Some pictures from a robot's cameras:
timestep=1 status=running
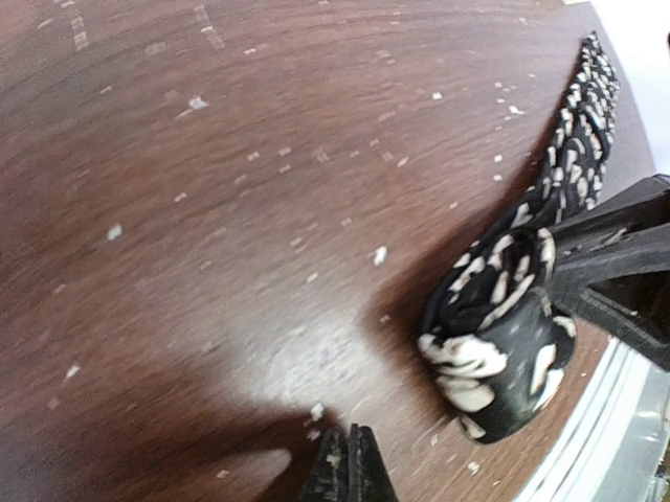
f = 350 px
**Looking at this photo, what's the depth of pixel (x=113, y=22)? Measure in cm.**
6.9 cm

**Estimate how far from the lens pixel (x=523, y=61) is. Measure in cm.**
17.6 cm

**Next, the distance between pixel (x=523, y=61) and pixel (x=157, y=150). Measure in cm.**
21.0 cm

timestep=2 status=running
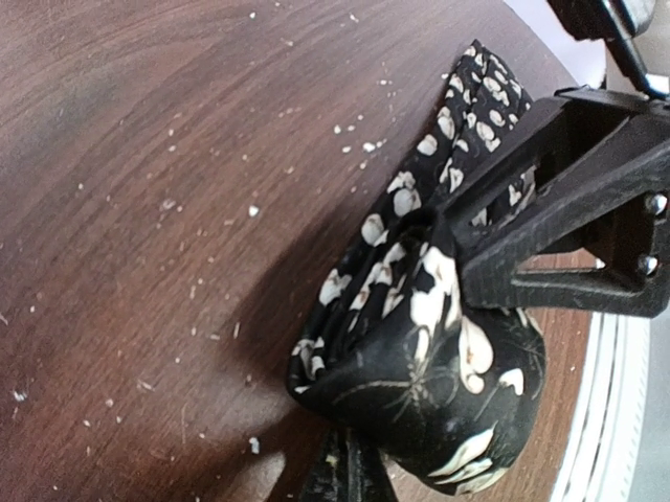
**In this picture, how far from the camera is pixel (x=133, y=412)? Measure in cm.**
7.7 cm

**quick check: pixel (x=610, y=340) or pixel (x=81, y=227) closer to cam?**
pixel (x=81, y=227)

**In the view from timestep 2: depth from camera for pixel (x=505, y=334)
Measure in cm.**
8.8 cm

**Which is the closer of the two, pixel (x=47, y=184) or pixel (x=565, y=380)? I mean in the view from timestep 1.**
pixel (x=47, y=184)

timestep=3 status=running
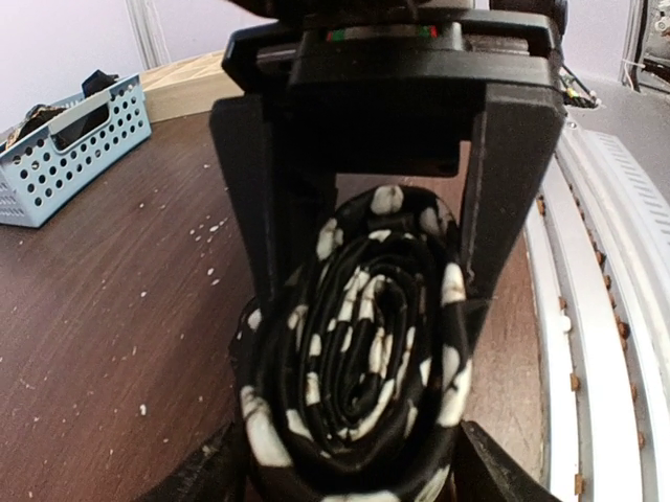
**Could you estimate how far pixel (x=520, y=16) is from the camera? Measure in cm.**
7.0 cm

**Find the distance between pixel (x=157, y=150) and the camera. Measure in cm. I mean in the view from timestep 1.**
7.6 cm

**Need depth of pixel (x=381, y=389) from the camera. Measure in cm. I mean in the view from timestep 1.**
10.5 cm

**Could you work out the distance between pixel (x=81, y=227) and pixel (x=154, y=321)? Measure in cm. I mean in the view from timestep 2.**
3.7 cm

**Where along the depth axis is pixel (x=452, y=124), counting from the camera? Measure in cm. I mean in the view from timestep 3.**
9.2 cm

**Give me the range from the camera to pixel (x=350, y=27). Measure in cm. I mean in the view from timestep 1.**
10.9 cm

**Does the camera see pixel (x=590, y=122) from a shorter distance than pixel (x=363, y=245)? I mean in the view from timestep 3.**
no

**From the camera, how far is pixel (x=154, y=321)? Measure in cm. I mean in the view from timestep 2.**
8.7 cm

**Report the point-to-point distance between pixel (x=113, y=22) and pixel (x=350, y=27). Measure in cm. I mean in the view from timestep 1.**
8.0 cm

